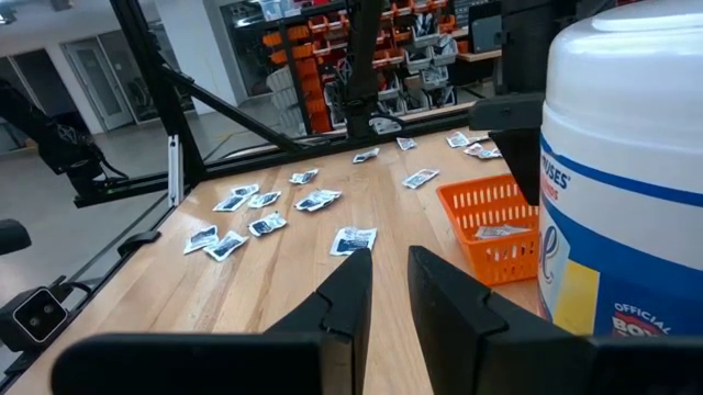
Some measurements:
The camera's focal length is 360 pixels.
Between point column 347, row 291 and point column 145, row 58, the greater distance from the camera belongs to point column 145, row 58.
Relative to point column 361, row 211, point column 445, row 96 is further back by 1849 mm.
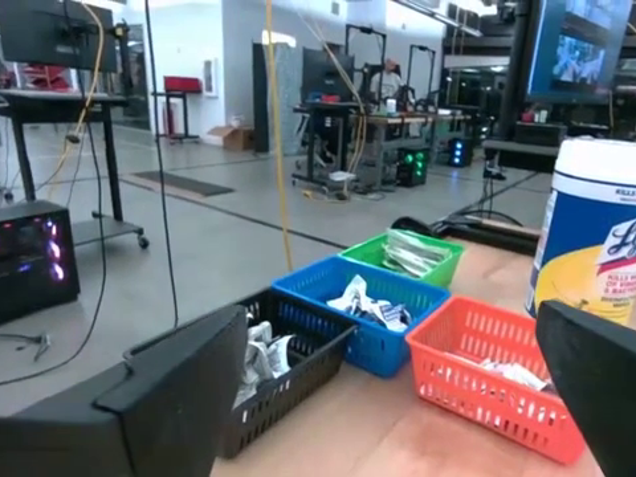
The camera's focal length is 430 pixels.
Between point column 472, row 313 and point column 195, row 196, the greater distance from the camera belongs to point column 195, row 196.
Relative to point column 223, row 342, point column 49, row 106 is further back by 2105 mm.
